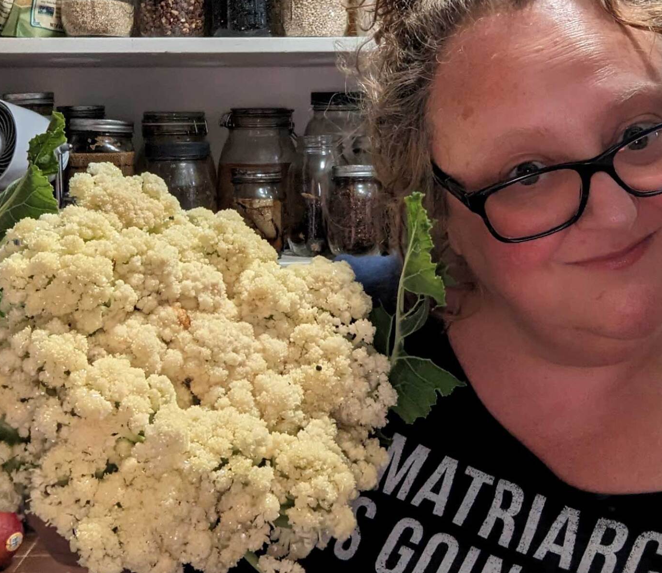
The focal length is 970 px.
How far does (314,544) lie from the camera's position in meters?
0.67

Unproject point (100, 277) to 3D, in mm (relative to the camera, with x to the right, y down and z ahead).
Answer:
(-147, -6, 629)

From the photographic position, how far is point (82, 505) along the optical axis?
0.62 meters

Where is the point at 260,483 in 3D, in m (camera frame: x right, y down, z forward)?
(-0.04, 0.12, 0.60)

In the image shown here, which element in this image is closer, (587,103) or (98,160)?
(587,103)

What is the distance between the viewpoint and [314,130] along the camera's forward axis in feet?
5.43

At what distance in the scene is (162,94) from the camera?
1.81 metres

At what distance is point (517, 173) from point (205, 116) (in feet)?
3.64

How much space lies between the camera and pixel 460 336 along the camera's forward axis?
0.91 m

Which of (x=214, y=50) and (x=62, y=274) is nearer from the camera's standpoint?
(x=62, y=274)

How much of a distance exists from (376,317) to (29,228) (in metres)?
0.27

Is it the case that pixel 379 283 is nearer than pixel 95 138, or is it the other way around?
pixel 379 283

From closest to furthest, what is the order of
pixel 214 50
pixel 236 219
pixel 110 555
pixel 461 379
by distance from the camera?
pixel 110 555, pixel 236 219, pixel 461 379, pixel 214 50

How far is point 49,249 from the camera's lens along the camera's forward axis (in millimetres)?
632

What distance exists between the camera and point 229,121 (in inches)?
64.6

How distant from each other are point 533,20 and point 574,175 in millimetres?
125

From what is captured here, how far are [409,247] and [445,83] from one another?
171mm

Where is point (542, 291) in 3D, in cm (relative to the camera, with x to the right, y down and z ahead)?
(16, 0, 74)

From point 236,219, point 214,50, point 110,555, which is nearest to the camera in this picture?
point 110,555

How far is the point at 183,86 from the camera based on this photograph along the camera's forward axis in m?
1.81

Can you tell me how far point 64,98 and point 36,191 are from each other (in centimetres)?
120

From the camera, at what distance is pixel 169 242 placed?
2.24ft

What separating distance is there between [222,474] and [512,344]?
347mm
